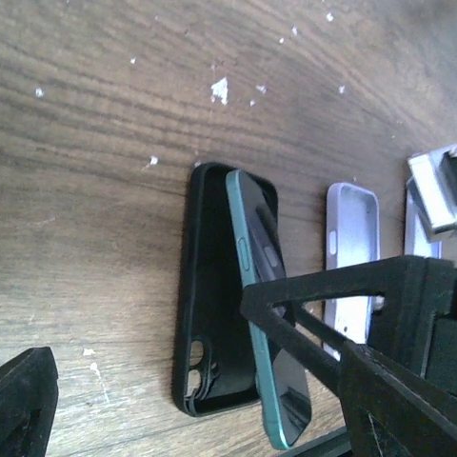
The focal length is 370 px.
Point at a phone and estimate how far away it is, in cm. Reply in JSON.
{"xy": [281, 380], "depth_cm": 18.4}
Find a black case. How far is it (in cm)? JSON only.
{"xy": [211, 319], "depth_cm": 23.2}
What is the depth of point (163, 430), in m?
0.21
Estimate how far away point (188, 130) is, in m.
0.23
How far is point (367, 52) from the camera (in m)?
0.39
